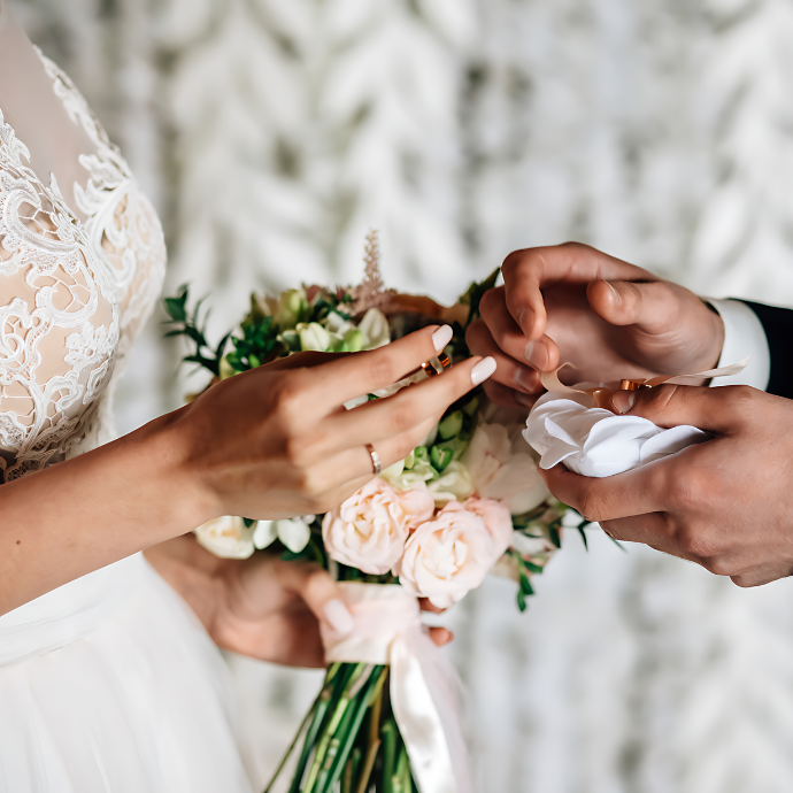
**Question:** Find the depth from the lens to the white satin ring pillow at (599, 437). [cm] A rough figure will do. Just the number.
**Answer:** 37

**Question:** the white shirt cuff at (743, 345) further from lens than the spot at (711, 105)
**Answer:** No

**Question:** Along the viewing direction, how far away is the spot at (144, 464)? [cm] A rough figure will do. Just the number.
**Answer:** 34

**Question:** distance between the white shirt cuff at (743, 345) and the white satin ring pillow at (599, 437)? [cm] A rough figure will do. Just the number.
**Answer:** 17

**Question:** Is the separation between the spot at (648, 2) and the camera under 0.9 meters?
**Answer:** Yes

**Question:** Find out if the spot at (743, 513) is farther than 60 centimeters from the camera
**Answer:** No

